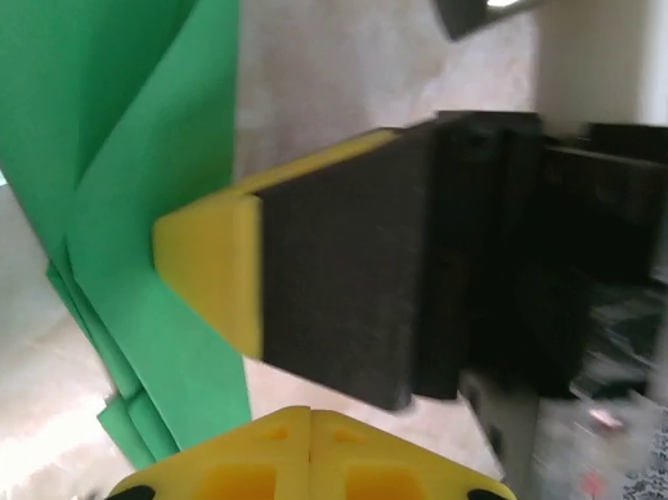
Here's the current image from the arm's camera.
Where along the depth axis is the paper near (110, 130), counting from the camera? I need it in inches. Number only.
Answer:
4.5
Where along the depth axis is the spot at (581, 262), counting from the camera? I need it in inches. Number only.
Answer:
3.3
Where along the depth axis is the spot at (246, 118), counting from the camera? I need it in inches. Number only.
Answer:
5.8
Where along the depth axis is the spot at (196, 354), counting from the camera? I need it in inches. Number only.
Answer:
5.5
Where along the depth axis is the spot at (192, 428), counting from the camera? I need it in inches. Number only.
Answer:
5.5
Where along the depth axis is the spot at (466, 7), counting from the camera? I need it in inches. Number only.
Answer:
4.4
